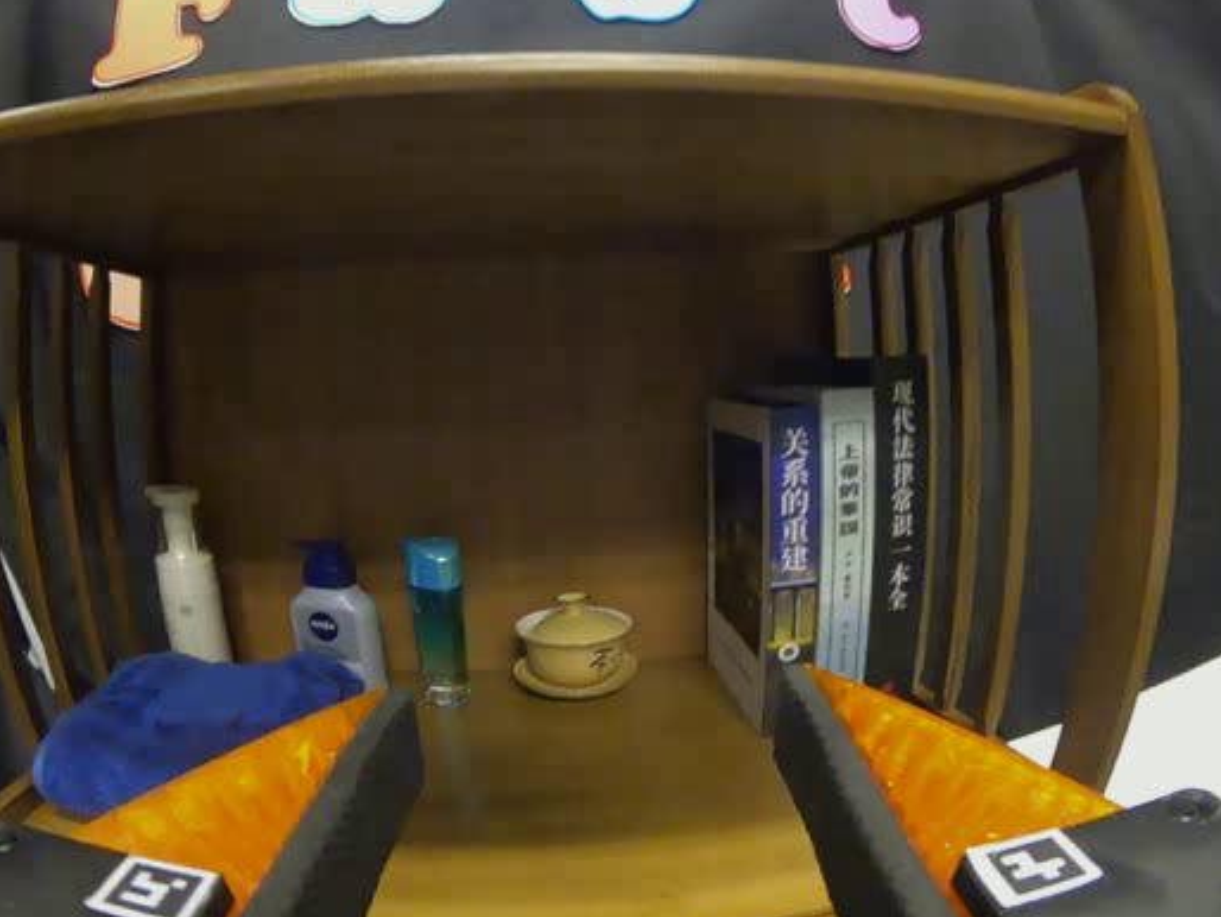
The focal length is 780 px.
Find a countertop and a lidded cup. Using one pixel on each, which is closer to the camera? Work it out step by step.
Countertop: at (590, 823), depth ≈ 35.1 cm
Lidded cup: at (573, 644), depth ≈ 49.4 cm
Compare the depths: 35.1 < 49.4
Closer to the camera: countertop
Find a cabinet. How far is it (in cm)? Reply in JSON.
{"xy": [495, 181], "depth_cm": 35.2}
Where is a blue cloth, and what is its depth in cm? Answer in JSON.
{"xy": [181, 716], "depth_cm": 35.7}
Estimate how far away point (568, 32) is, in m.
0.950
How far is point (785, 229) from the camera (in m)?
0.493
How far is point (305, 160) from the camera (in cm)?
29.2
